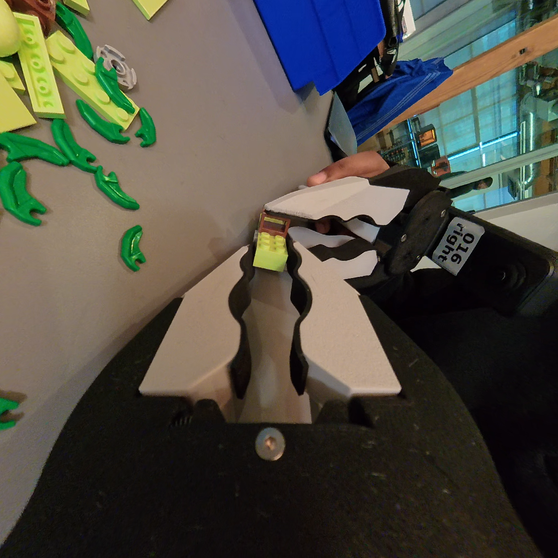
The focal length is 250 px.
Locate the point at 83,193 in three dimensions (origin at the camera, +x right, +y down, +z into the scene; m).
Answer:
(-0.073, -0.032, 0.090)

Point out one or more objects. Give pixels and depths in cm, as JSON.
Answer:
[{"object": "lime brick", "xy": [270, 253], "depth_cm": 12.4}, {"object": "blue bin", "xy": [315, 25], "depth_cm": 24.3}, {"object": "grey table", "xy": [202, 138], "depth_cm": 14.9}]

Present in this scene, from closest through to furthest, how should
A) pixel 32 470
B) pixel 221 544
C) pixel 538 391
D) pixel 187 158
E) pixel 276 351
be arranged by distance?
pixel 221 544
pixel 32 470
pixel 187 158
pixel 276 351
pixel 538 391

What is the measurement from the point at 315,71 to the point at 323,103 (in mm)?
149

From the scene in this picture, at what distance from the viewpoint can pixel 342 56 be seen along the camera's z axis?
0.253 metres

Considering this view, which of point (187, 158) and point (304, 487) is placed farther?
point (187, 158)

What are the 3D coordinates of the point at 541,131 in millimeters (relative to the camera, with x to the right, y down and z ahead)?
(4291, -2425, 4121)

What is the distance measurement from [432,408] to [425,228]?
0.563 ft

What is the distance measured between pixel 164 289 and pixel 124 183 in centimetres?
4.8

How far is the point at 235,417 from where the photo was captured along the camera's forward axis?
132mm

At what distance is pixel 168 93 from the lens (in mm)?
133

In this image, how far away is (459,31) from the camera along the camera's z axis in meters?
4.463

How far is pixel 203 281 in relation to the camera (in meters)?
0.103

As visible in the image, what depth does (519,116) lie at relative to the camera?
15.458ft

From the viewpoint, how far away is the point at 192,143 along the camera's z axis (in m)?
0.141

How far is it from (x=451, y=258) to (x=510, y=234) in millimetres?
37

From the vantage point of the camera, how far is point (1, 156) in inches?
2.87

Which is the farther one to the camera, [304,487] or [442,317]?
[442,317]
